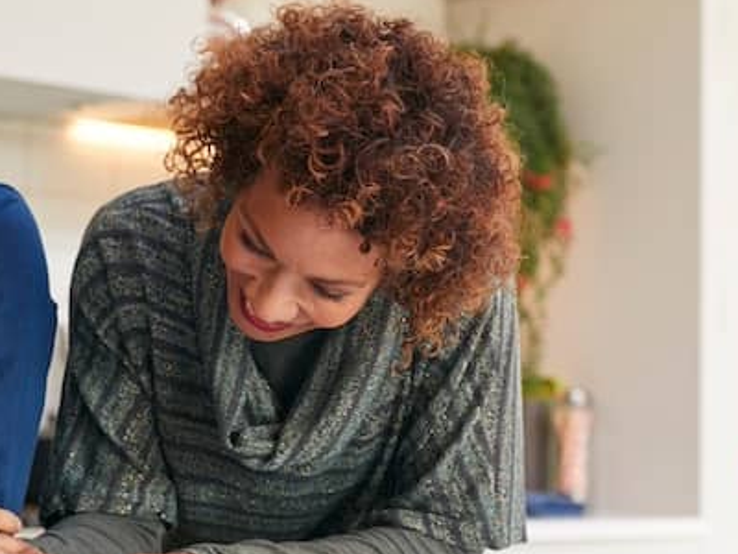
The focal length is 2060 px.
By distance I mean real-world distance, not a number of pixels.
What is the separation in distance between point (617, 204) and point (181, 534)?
2606mm

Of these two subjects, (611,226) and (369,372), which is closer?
(369,372)

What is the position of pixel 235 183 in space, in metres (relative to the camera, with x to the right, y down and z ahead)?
(-0.11, -0.08, 1.75)

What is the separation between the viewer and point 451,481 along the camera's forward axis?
1761 mm

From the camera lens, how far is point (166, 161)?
190 centimetres

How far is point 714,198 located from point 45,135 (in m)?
1.36

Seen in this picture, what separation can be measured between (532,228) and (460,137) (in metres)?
2.65

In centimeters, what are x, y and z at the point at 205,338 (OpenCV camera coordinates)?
(-14, 5, 179)

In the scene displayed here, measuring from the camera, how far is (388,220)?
162 centimetres

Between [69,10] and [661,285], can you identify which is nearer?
[69,10]

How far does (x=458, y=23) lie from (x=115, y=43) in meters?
1.26

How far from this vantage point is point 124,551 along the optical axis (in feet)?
5.77

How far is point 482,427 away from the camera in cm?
177

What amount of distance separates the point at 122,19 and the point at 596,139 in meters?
1.23

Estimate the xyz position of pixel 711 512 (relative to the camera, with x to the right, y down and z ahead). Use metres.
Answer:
(0.70, 0.48, 4.18)

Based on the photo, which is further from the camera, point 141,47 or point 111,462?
point 141,47

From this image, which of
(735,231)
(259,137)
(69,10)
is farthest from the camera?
(735,231)

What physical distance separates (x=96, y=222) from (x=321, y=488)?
1.04ft

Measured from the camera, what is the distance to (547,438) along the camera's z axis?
171 inches

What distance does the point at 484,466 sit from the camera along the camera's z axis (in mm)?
1766

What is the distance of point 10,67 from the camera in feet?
11.3

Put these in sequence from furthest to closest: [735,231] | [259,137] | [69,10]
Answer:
[735,231] > [69,10] > [259,137]

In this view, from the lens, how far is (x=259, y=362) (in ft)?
5.97
